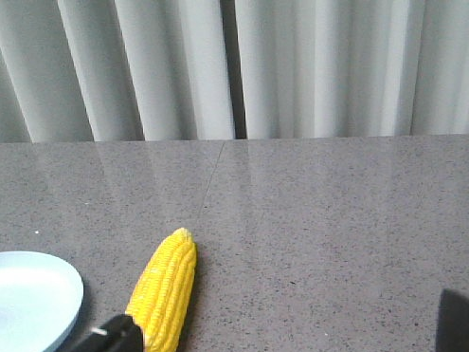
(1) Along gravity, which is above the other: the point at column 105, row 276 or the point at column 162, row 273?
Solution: It's the point at column 162, row 273.
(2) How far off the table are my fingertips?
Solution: The tips are 22.8 cm up.
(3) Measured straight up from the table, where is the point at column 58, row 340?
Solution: It's 1.5 cm up.
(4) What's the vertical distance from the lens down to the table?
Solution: It's 31.8 cm up.
